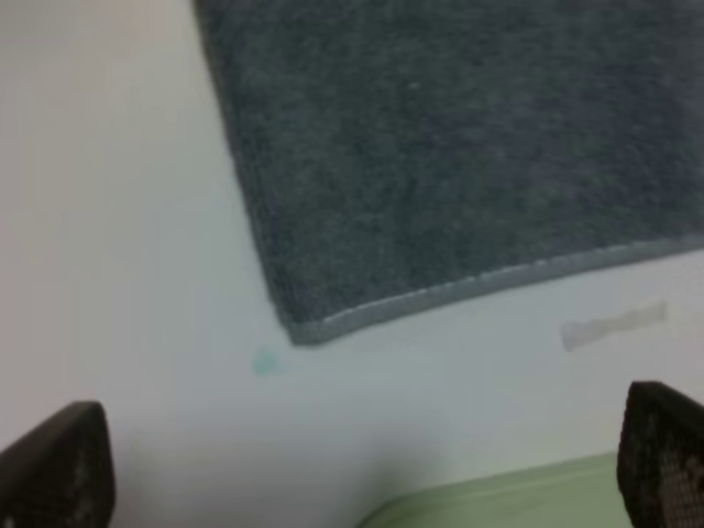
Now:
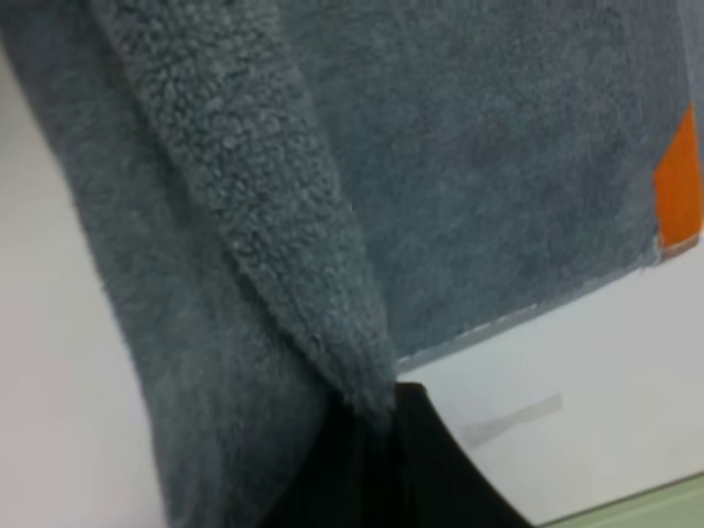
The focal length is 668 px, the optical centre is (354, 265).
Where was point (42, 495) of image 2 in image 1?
[120, 305]
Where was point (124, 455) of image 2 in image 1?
[221, 271]
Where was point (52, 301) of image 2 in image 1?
[175, 67]
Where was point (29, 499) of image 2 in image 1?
[104, 308]
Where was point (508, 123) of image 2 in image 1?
out of view
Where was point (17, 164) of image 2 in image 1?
out of view
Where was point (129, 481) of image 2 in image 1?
[220, 303]
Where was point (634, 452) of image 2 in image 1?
out of view
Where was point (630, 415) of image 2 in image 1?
out of view
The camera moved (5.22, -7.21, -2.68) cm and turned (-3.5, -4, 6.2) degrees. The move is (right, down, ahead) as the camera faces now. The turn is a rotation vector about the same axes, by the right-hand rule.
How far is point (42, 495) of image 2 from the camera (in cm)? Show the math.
In image 1: (120, 305)
Lens distortion: small
Corrected for the turn = (120, 305) rotated by (3.5, 4, -6.2) degrees = (175, 286)
Shift in y = 286 − 495 = -209 px
Pixels from centre = 286 − 265 = 21 px
Depth = (focal length × move down − pixels from centre × move ahead) / shift = (668 × (-7.21) − 21 × (-2.68)) / (-209) = (-4816.28 − (-56.28)) / (-209) = -4760 / (-209) = 22.8 cm
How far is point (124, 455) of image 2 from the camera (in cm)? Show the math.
In image 1: (221, 271)
Lens distortion: small
Corrected for the turn = (221, 271) rotated by (3.5, 4, -6.2) degrees = (268, 242)
Shift in y = 242 − 455 = -213 px
Pixels from centre = 242 − 265 = -23 px
Depth = (focal length × move down − pixels from centre × move ahead) / shift = (668 × (-7.21) − (-23) × (-2.68)) / (-213) = (-4816.28 − 61.64) / (-213) = -4877.92 / (-213) = 22.9 cm
